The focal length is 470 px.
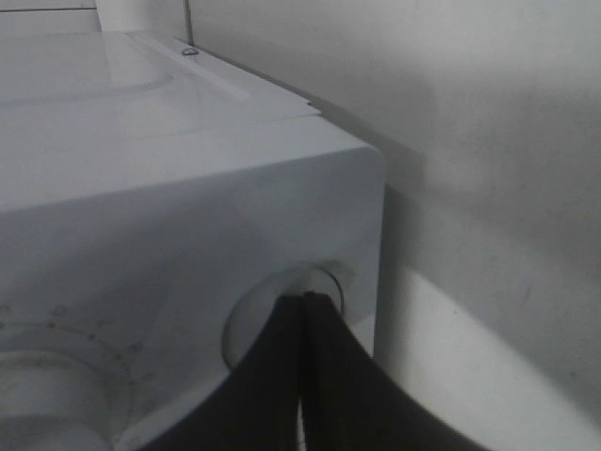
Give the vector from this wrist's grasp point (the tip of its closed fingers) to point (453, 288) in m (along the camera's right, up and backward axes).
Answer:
(0.042, 0.009, -0.010)

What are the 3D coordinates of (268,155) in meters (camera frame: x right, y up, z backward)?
(-0.008, 0.012, -0.110)

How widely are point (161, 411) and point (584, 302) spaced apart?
98mm

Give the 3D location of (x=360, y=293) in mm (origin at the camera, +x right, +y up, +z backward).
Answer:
(17, -25, -133)

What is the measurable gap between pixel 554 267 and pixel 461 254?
0.027 meters

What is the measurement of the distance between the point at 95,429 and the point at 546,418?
0.098 meters

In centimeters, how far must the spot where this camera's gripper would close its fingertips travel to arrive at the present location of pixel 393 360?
6.1

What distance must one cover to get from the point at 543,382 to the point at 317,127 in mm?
84

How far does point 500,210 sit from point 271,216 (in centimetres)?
5.3

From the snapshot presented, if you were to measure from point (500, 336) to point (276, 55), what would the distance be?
0.149m

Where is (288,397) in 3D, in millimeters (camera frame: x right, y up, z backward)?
(-2, -30, -75)

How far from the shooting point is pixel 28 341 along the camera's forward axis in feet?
0.306

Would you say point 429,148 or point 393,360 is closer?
point 429,148

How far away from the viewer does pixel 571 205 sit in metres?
0.094

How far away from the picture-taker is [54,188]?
0.303ft

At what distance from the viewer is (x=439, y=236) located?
13.1cm

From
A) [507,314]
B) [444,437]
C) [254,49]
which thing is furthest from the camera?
[254,49]

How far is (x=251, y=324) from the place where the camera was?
4.66 inches

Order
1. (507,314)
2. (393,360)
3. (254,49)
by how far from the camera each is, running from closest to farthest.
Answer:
(507,314) → (393,360) → (254,49)

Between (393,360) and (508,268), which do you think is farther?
(393,360)

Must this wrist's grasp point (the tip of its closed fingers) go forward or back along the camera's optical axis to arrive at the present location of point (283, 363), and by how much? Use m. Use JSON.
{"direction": "back", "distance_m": 0.037}

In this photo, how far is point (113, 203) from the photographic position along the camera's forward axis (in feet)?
0.304

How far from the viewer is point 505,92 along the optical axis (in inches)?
4.04

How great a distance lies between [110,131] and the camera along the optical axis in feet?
0.409

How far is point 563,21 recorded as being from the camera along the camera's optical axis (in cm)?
8.8

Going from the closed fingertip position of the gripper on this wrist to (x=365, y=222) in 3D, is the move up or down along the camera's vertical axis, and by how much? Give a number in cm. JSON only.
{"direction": "up", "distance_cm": 2.7}

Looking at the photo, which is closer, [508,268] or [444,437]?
[444,437]
